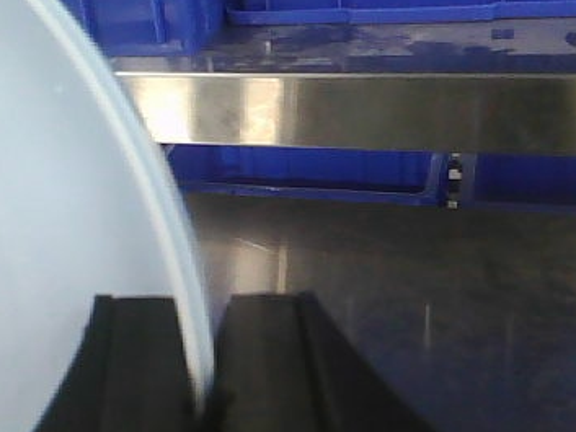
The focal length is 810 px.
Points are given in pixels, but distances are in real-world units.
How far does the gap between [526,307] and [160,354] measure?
0.43 metres

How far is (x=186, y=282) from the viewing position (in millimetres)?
110

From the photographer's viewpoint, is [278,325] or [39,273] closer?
[278,325]

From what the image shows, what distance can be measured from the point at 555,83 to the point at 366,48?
0.15 metres

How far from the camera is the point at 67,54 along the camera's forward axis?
12.0 centimetres

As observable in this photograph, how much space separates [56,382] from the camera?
14.7 centimetres

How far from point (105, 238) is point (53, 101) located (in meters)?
0.03

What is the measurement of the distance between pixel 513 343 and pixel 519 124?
151 millimetres

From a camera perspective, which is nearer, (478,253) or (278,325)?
(278,325)

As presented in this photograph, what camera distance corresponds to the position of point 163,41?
69.6 cm

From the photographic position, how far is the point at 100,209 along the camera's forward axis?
14.0 centimetres

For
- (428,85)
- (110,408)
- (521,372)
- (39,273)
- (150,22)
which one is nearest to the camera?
(110,408)

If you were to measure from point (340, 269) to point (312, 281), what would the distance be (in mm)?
22

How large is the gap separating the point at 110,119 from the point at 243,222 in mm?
506

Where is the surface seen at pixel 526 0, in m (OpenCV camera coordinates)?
(0.199, -0.182, 0.688)

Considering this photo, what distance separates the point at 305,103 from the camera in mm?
570

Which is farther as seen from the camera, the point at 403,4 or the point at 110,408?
the point at 403,4

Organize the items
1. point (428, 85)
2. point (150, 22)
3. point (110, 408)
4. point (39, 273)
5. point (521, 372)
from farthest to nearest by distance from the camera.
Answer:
point (150, 22)
point (428, 85)
point (521, 372)
point (39, 273)
point (110, 408)

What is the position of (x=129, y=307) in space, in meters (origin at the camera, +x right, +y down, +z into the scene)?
(-0.022, 0.013, 0.113)

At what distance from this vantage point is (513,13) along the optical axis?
2.253 feet

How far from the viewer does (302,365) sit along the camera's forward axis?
102 mm

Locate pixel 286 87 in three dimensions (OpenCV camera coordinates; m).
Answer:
(-0.001, -0.091, 0.565)

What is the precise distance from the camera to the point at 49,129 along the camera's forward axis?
0.459ft
